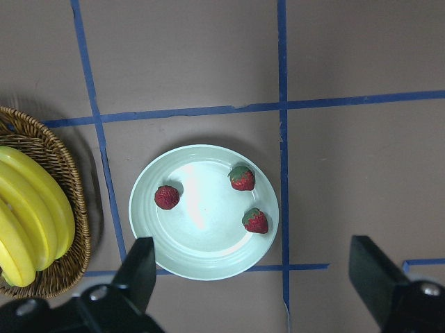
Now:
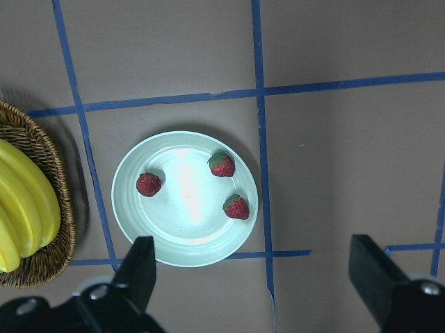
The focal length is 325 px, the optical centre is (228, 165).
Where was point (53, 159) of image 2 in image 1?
[70, 171]
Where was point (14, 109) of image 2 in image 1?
[31, 120]
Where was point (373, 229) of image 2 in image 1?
[391, 244]
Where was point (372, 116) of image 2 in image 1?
[395, 132]
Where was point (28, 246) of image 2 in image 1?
[44, 259]
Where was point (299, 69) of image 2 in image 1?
[323, 84]
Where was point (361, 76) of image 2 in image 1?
[385, 92]
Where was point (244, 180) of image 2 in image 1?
[264, 194]
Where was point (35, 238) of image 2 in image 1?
[50, 251]
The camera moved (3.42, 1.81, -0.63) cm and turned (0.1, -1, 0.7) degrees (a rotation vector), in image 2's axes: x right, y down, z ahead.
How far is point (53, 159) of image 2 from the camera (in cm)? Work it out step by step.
Match in image 1: (70, 171)
Lens distortion: small
Corrected for the turn = (70, 171) rotated by (-0.1, 1, -0.7) degrees = (77, 173)
Shift in x = 77 - 53 = 24 px
Pixels from centre = 77 - 228 = -151 px
Depth = (focal length * move right - pixels from centre * move ahead) / shift = (325 * 3.42 - (-151) * (-0.63)) / 24 = (1111.5 - 95.13) / 24 = 1016.37 / 24 = 42.3 cm
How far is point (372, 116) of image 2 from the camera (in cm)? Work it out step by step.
Match in image 1: (395, 132)
Lens distortion: small
Corrected for the turn = (395, 132) rotated by (-0.1, 1, -0.7) degrees = (402, 130)
Shift in x = 402 - 372 = 30 px
Pixels from centre = 402 - 228 = 174 px
Depth = (focal length * move right - pixels from centre * move ahead) / shift = (325 * 3.42 - 174 * (-0.63)) / 30 = (1111.5 - (-109.62)) / 30 = 1221.12 / 30 = 40.7 cm
